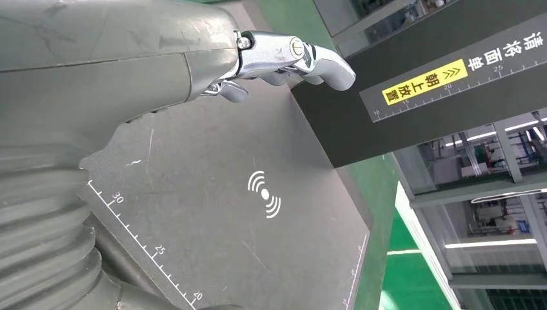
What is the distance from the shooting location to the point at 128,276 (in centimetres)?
18.0

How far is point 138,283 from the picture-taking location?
0.601 ft
